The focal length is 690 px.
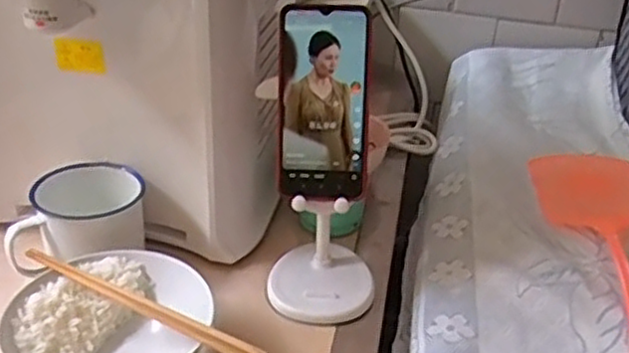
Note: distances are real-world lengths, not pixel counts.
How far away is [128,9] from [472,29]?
623 mm

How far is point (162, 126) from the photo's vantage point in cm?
61.8

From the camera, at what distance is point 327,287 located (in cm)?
63.4

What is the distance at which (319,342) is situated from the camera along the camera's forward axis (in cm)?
59.0

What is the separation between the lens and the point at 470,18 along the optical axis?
1.039 m

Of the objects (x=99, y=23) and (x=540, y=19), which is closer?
(x=99, y=23)

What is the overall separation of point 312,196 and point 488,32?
56.6cm

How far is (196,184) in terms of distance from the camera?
2.080 feet

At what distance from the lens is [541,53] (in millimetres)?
1004

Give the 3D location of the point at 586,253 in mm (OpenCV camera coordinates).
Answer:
(280, 79, 708)

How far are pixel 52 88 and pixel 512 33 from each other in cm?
68.1

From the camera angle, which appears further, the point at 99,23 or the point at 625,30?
the point at 625,30

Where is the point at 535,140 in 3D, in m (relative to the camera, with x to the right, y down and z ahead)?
(0.284, -0.046, 0.884)

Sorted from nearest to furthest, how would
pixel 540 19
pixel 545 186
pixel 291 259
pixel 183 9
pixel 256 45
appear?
pixel 183 9 < pixel 256 45 < pixel 291 259 < pixel 545 186 < pixel 540 19

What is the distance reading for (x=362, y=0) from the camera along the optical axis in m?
0.925

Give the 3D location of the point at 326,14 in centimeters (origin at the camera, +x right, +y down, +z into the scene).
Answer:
(1.0, -13.3, 56.6)

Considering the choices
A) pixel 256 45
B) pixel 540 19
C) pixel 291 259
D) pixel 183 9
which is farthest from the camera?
pixel 540 19

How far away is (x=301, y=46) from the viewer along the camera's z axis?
1.872ft

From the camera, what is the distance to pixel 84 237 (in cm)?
61.5

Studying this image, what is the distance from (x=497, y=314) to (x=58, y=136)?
0.436 metres

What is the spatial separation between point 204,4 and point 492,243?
368mm

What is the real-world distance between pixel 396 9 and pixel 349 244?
0.490 meters

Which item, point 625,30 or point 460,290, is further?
point 625,30
